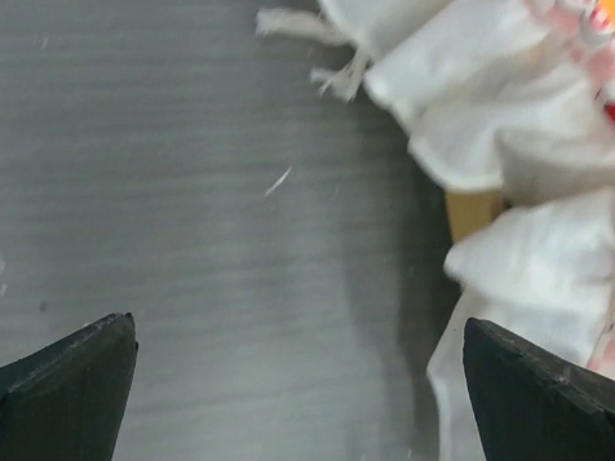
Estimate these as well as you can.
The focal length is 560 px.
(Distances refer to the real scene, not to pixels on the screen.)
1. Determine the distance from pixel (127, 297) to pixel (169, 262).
~36 mm
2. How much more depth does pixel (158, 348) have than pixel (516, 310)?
About 82 mm.
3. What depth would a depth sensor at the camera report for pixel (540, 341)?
It's roughly 281 mm from the lens.
